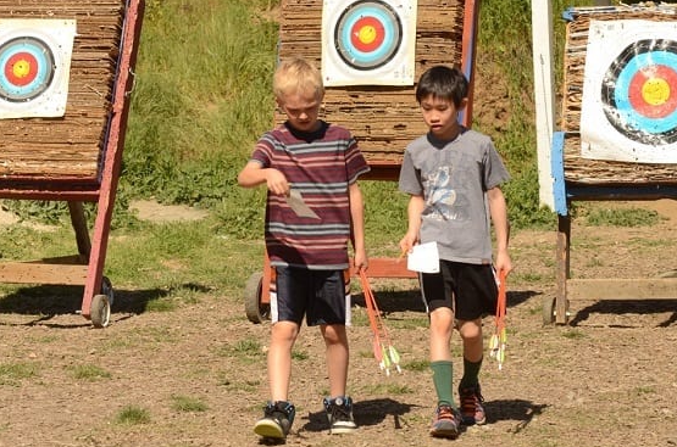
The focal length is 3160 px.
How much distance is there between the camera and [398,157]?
1897 centimetres

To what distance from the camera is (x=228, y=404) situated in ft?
46.6

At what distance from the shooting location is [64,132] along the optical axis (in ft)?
61.1

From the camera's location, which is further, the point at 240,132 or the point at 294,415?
the point at 240,132

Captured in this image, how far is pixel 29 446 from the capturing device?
12728 millimetres

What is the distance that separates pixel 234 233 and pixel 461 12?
6.36 meters

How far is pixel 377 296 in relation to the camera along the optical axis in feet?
66.8

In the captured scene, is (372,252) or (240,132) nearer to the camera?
(372,252)

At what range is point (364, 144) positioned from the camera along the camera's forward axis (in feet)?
62.7

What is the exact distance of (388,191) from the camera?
91.0 ft

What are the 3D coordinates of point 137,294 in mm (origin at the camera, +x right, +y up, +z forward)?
(-1300, -457, 20422)

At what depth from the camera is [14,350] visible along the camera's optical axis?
16963 mm

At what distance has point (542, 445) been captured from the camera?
12.6 m

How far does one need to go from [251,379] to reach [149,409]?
146 centimetres

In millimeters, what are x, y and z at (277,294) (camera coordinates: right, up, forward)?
(-250, -290, 12975)

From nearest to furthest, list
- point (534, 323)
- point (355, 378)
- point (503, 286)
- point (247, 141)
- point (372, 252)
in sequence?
point (503, 286) < point (355, 378) < point (534, 323) < point (372, 252) < point (247, 141)

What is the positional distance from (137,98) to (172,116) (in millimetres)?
538

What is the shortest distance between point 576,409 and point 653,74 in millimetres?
4873

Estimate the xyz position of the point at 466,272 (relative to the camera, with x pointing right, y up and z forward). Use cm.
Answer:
(52, -20, 1291)

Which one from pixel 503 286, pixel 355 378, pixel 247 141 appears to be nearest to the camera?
pixel 503 286

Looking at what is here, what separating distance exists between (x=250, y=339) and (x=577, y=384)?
3.08 m

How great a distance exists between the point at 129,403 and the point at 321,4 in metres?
5.81
